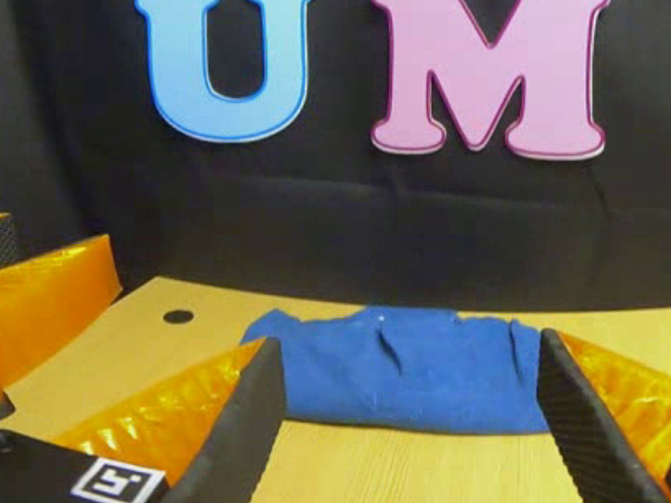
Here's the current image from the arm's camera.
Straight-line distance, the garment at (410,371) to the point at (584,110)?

The distance is about 490 millimetres.

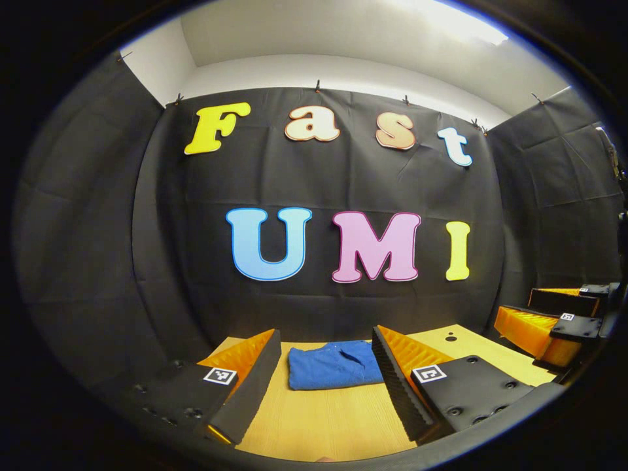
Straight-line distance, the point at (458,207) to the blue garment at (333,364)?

The distance is about 934 millimetres.

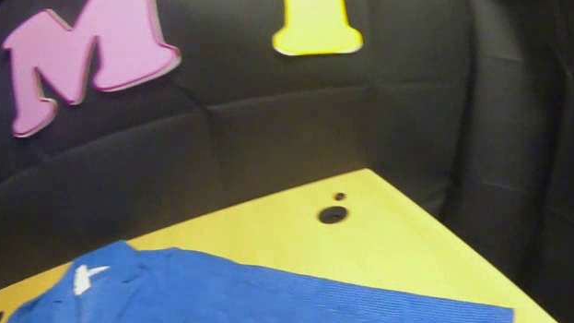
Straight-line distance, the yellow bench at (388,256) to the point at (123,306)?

The distance is about 400 millimetres.

